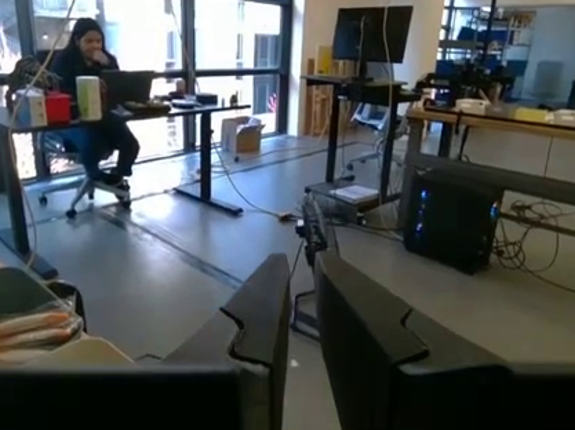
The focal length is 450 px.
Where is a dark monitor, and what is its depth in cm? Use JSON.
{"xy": [359, 39], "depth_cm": 300.3}
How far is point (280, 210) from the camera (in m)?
3.31
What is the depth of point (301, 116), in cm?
552.5
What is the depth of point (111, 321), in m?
1.98
